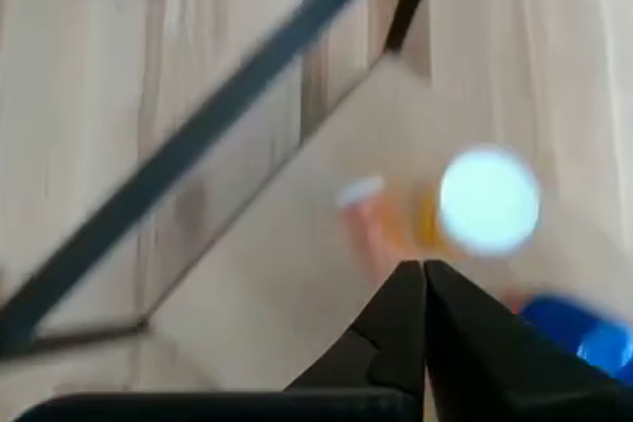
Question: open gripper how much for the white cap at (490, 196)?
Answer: Approximately 0.047 meters.

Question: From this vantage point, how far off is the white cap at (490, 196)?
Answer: Approximately 0.229 meters.

